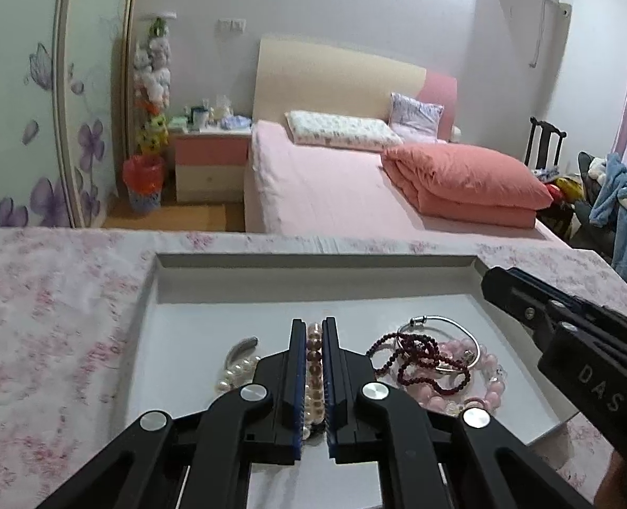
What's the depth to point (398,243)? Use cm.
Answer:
Around 39 cm.
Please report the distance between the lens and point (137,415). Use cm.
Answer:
Around 16 cm.
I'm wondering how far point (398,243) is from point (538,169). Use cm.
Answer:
Around 241 cm.
